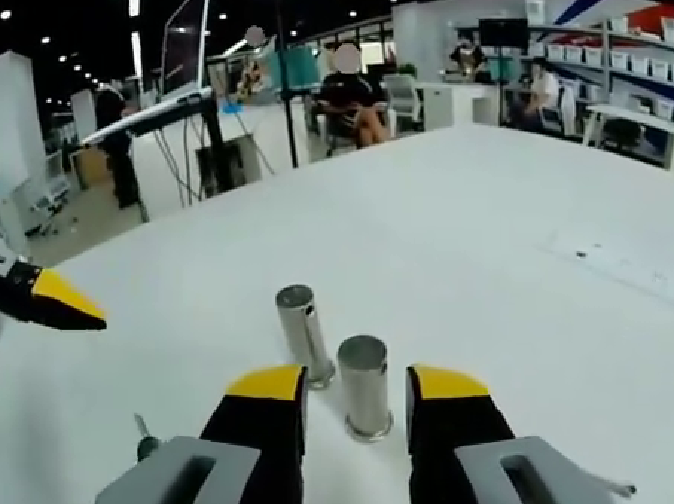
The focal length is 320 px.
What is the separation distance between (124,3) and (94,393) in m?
4.95

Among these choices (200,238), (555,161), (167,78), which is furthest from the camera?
(167,78)

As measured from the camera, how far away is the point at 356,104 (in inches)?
82.49

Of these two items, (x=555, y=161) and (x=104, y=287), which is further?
(x=555, y=161)

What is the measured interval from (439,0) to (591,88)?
3.12 meters

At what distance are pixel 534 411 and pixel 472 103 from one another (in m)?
3.71

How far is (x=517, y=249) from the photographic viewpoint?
272mm

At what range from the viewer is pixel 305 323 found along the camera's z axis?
0.500 feet

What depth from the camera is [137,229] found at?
1.351 feet

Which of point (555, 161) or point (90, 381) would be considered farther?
point (555, 161)

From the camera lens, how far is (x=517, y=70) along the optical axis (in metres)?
3.30

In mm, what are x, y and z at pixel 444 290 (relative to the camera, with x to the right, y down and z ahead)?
(84, 31, 238)

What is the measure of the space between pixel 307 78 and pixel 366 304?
1.66 meters

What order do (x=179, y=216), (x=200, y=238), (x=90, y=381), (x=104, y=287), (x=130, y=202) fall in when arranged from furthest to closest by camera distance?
(x=130, y=202) > (x=179, y=216) > (x=200, y=238) > (x=104, y=287) > (x=90, y=381)

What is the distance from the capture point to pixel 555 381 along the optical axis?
0.15 metres

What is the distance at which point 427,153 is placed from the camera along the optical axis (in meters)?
0.58

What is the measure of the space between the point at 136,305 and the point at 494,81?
4.17m

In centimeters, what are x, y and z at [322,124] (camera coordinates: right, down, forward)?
(-11.7, -98.4, 229.5)

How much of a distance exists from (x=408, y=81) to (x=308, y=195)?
136.86 inches

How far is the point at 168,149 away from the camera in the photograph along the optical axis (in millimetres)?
1588

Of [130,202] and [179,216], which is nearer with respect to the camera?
[179,216]

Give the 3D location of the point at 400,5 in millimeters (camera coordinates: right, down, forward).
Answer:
(1209, -4639, 4538)

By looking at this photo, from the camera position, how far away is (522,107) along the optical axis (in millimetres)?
3321
